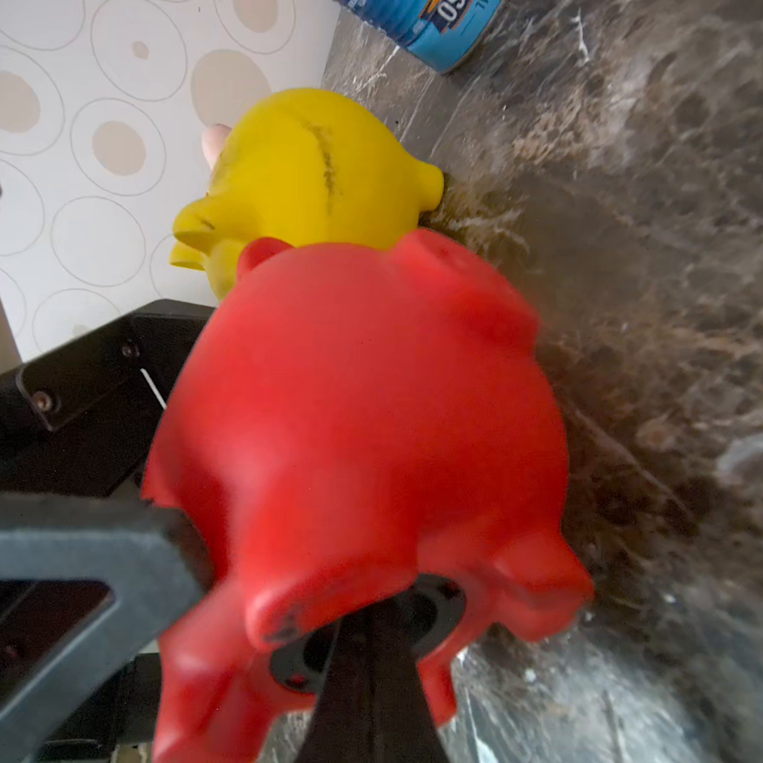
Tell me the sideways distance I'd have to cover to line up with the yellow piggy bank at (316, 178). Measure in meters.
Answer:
left by 0.023 meters
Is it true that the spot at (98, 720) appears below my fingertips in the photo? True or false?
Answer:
true
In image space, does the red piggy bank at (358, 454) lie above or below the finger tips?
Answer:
above
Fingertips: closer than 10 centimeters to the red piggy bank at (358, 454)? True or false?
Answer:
true
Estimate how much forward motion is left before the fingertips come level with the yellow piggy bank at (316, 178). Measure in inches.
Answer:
4.8 inches
